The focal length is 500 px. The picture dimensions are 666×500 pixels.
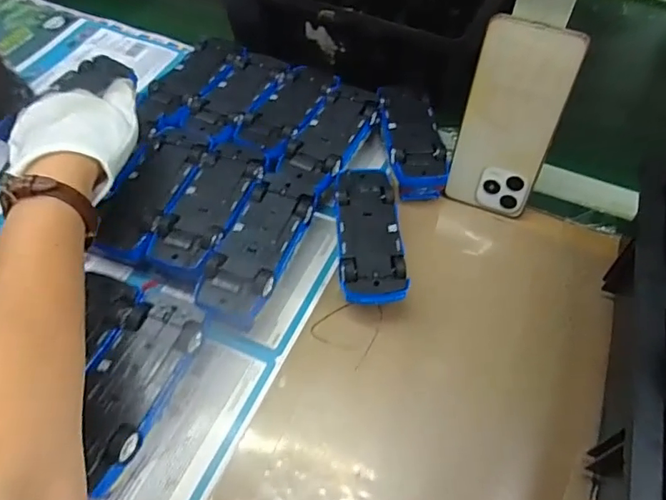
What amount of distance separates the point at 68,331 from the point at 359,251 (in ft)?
0.65

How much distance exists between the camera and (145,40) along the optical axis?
24.54 inches

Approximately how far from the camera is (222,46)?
54.4 cm

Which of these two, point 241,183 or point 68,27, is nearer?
point 241,183

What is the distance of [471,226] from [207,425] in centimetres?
27.5

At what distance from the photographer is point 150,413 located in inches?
13.12

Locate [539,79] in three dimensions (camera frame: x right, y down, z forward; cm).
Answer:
(16.2, -13.3, 37.8)

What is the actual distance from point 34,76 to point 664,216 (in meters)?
0.63

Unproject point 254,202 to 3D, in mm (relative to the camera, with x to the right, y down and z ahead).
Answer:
(-63, -39, 420)

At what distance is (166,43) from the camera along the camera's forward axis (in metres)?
0.62

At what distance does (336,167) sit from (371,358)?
172 mm

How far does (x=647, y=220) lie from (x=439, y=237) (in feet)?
0.54

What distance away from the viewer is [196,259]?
39.4 cm

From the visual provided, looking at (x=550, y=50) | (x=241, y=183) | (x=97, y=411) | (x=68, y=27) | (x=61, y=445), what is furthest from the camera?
(x=68, y=27)

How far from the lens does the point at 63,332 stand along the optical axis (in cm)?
29.4

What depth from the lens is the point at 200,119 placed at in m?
0.48

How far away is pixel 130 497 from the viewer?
33.6 centimetres

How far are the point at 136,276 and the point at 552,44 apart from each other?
0.37 m

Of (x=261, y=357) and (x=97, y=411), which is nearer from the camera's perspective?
(x=97, y=411)

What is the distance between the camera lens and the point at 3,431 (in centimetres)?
24.4

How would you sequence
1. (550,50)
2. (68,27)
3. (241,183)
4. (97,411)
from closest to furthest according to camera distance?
(97,411) < (550,50) < (241,183) < (68,27)

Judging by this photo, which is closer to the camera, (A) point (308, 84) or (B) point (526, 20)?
(B) point (526, 20)

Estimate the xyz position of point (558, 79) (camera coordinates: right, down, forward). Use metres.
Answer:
(0.174, -0.131, 0.372)
